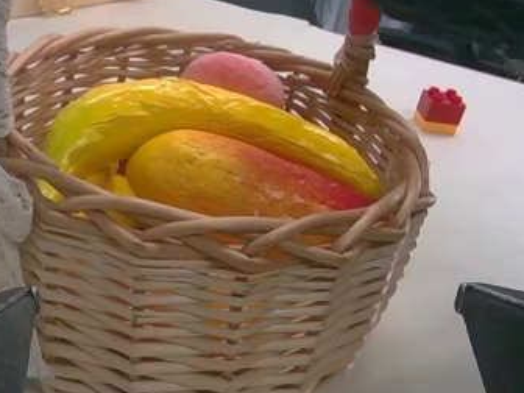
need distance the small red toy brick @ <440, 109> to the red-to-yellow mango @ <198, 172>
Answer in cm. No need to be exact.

About 39cm.

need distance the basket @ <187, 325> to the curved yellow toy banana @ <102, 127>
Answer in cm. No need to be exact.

About 10cm.

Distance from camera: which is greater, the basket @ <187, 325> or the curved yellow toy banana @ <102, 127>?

The curved yellow toy banana.

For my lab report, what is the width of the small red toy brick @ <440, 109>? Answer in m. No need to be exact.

About 0.04m.

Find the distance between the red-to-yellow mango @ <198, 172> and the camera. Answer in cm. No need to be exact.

About 25cm.

